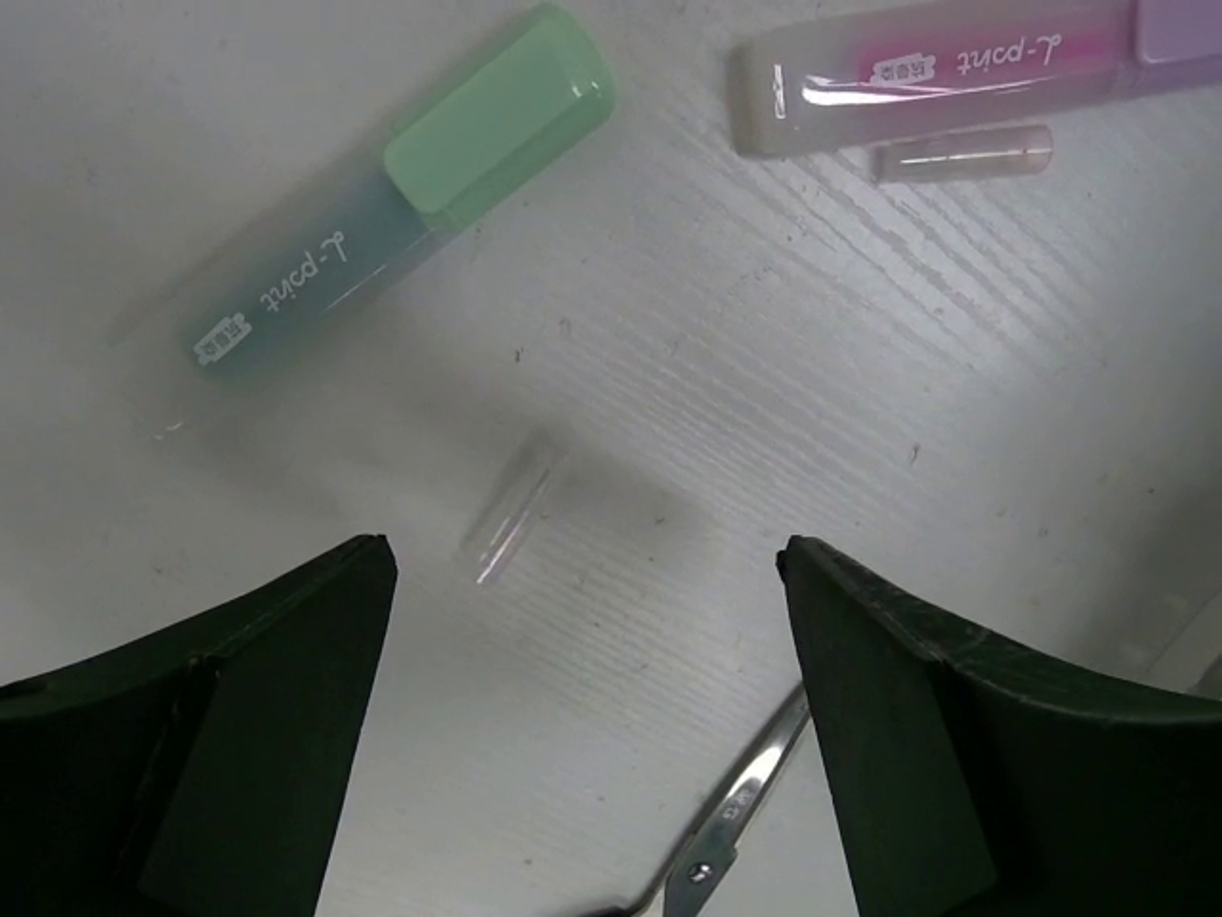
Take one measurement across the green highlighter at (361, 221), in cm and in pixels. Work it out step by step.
True size ≈ 2.3 cm
Endpoints: (328, 179), (402, 274)
Apparent size = sqrt((402 - 328)^2 + (274 - 179)^2) = 120 px
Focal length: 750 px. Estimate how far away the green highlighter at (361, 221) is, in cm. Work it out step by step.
Depth = focal length * true size / apparent size = 750 * 2.3 / 120 = 14.4 cm
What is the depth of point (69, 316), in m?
0.154
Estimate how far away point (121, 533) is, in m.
0.169
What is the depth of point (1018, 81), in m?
0.147
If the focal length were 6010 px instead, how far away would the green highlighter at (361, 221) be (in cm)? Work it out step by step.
Depth = focal length * true size / apparent size = 6010 * 2.3 / 120 = 115.2 cm
